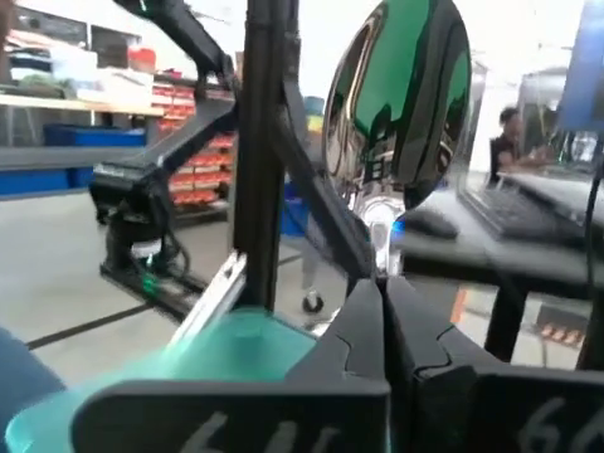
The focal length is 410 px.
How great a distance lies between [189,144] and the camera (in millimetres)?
556

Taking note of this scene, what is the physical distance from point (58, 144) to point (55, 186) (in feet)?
0.909

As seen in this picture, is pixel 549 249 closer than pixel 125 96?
Yes

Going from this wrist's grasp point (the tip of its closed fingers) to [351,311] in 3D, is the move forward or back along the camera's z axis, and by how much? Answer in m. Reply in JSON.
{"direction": "back", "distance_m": 0.026}

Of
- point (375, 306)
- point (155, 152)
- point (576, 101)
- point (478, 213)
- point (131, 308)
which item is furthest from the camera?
point (131, 308)

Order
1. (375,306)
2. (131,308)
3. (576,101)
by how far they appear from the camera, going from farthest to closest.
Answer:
(131,308)
(576,101)
(375,306)

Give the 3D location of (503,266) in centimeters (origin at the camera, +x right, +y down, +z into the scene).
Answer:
(29.3, 5.8, 56.8)

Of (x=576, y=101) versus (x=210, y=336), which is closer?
(x=210, y=336)

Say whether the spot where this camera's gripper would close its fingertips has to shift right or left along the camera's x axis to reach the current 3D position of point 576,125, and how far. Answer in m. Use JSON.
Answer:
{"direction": "right", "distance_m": 0.652}

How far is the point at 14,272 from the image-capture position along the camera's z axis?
2.238 metres

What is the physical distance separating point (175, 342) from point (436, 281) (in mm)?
410

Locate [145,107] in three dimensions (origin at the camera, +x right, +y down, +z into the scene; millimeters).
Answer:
(-987, -753, 2649)

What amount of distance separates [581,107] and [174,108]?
2553 millimetres

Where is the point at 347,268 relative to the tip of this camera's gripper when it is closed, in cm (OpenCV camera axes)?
(1.6, 1.2, 18.9)

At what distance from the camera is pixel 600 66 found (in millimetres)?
859

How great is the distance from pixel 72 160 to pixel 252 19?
2385mm

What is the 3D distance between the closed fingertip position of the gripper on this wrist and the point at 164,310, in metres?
0.414

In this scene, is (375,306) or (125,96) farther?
(125,96)

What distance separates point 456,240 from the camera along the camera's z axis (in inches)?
24.48

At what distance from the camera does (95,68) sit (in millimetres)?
2445

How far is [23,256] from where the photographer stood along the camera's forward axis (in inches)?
96.83

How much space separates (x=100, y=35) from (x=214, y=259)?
6.693 ft

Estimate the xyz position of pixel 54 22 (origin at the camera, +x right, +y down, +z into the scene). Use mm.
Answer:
(-1794, -1488, 3075)

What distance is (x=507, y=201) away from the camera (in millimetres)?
828

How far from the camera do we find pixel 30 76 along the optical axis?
2.329 m

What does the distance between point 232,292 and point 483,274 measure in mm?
392

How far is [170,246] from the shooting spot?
1.867 feet
